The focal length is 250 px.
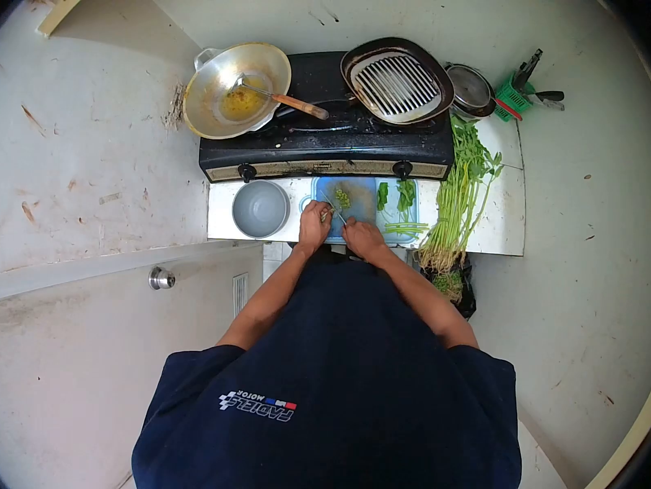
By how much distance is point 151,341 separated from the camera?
0.588 metres

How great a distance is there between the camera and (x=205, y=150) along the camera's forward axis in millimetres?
618

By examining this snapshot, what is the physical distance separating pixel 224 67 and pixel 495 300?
1.238 m

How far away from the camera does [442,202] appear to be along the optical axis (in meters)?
0.673

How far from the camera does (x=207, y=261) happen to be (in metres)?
0.899

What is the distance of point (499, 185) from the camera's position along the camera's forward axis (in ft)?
2.219

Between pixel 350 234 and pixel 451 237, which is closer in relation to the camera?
pixel 350 234

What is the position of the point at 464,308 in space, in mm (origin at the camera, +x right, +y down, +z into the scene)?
(703, 314, 1090)

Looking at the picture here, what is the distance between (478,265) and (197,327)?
4.070 ft

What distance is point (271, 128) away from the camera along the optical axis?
59.5 centimetres

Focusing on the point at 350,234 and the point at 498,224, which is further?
the point at 498,224

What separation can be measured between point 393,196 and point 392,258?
239mm

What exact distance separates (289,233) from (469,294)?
0.909 metres

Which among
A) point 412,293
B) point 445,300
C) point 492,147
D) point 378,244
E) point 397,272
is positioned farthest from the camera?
point 492,147

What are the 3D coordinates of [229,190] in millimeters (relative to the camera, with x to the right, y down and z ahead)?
(-312, -177, 763)

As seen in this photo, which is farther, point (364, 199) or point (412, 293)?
point (364, 199)

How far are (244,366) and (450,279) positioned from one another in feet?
3.545

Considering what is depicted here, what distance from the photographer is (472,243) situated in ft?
2.266

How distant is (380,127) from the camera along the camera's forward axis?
0.583 metres

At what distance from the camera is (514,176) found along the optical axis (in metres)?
0.670

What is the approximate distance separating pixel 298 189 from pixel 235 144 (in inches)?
9.18

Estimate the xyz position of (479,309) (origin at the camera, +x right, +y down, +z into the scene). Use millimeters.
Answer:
(703, 284, 953)

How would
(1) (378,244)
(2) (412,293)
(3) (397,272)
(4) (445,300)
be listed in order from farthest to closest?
(1) (378,244)
(3) (397,272)
(2) (412,293)
(4) (445,300)
